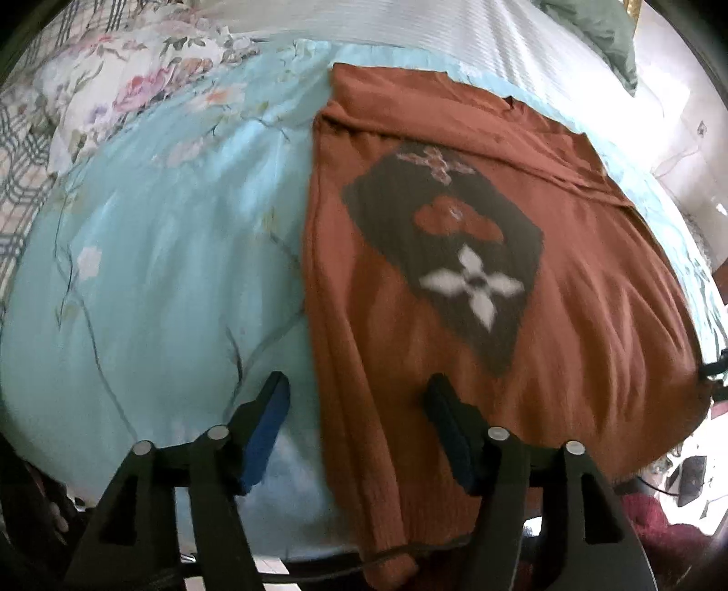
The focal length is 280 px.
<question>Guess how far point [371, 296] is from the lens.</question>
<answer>15.2 centimeters.</answer>
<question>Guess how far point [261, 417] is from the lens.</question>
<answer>8.7 centimeters.</answer>
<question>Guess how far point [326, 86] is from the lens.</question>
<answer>32.7 centimeters.</answer>
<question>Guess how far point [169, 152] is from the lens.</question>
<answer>22.5 centimeters.</answer>
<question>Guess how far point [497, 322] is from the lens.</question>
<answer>15.3 centimeters.</answer>
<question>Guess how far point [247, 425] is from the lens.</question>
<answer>8.2 centimeters.</answer>
